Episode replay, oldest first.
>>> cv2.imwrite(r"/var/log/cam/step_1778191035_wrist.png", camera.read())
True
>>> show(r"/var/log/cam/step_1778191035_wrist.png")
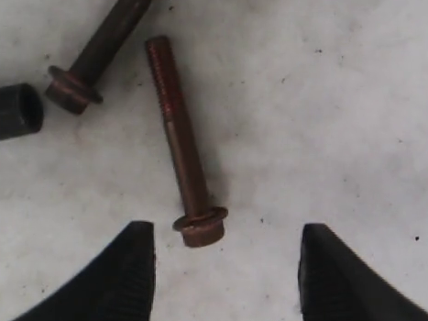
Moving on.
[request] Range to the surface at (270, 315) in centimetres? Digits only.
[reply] 18.1
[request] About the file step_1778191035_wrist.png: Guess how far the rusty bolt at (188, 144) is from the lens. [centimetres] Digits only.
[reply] 15.9
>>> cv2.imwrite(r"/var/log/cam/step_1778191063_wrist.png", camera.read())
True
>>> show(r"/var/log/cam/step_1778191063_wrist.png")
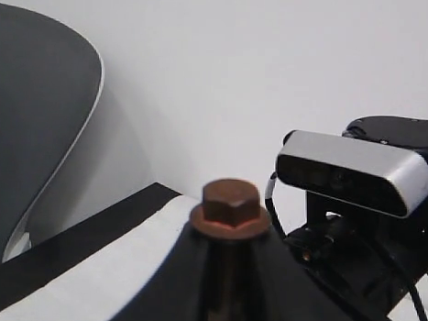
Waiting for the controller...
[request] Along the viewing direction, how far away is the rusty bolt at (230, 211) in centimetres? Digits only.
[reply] 9.9
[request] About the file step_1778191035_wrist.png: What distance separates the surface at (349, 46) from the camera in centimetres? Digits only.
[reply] 15.9
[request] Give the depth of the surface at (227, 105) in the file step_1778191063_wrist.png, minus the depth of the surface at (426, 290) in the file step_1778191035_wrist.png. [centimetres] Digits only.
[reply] 60.0
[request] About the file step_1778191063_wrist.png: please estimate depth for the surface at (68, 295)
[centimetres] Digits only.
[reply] 57.5
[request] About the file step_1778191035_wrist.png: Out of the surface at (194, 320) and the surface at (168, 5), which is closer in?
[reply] surface at (168, 5)
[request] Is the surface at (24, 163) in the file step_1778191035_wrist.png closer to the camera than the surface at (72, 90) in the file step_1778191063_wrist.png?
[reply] yep
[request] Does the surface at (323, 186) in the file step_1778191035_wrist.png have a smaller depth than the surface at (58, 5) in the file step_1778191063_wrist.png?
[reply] yep
